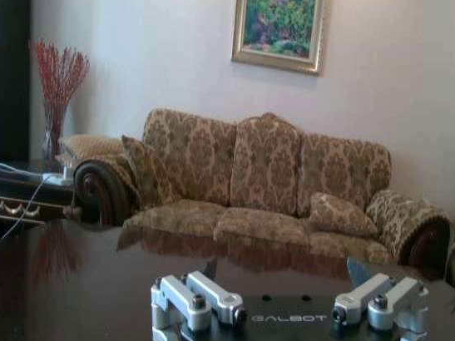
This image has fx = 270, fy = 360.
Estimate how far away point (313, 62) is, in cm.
246.7
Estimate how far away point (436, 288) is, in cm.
107.1
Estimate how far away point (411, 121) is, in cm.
250.0
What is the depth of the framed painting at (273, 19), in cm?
243.6
